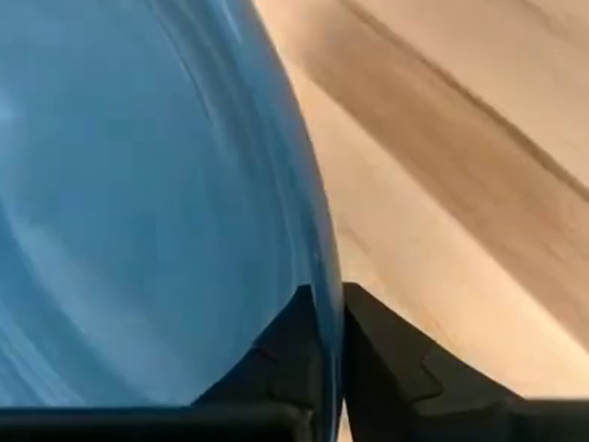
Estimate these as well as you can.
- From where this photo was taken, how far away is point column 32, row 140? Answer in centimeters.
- That's 15.7 cm.
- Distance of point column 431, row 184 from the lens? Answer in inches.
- The camera is 8.3 in from point column 431, row 184.
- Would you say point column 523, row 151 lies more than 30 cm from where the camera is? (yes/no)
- No
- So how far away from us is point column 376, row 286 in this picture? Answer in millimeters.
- Somewhere near 251 mm.
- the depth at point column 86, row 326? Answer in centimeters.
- It's roughly 17.1 cm from the lens.
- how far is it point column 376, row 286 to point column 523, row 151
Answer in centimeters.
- Approximately 10.2 cm.
